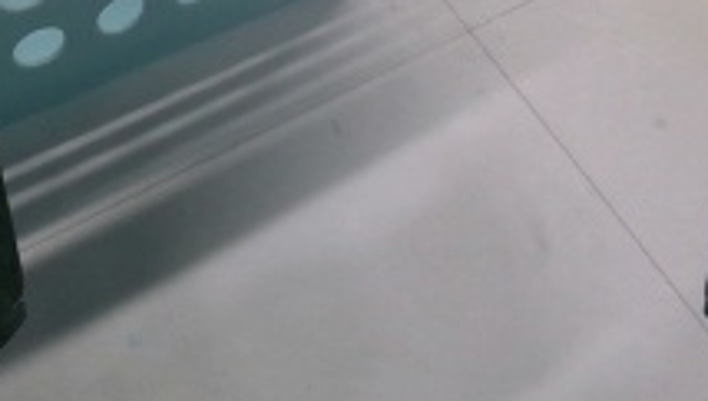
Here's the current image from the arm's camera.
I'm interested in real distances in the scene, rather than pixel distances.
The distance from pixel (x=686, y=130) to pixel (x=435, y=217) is 2.6 inches.
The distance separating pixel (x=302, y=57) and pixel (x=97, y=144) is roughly 1.9 inches.
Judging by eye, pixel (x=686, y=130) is 6.7 inches from the camera.
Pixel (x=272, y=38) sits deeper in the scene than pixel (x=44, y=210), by 1.0 inches.
